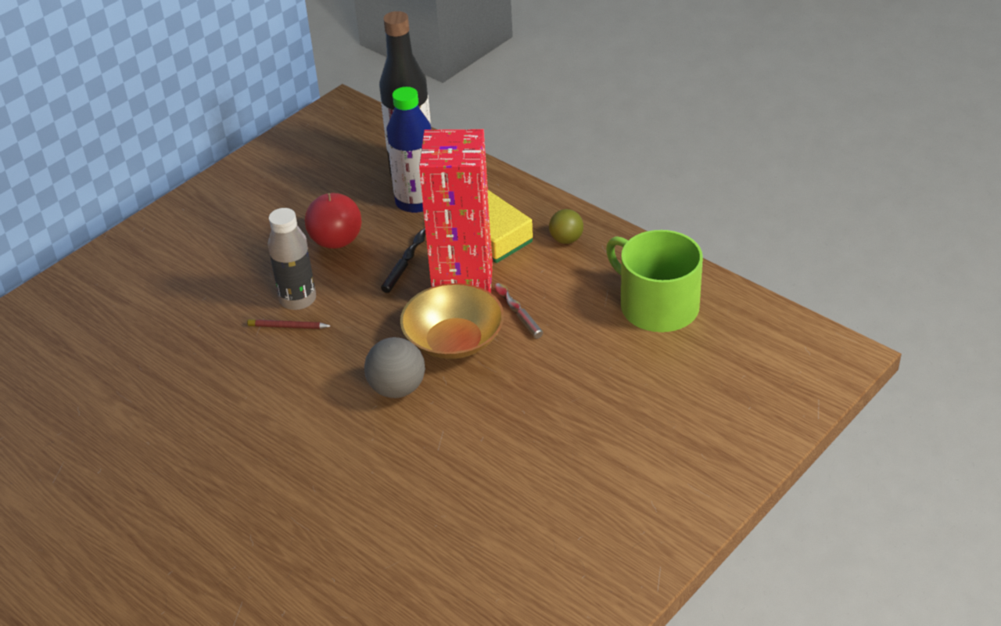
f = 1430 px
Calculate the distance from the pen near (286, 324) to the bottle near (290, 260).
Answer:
approx. 0.08 m
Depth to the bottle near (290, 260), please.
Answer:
approx. 1.65 m
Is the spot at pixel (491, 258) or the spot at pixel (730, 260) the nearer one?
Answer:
the spot at pixel (491, 258)
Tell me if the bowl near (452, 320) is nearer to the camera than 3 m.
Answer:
yep
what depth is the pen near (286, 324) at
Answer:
approx. 1.67 m
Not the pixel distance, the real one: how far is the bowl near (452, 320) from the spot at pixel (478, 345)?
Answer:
approx. 0.09 m
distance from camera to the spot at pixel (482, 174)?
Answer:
approx. 1.58 m
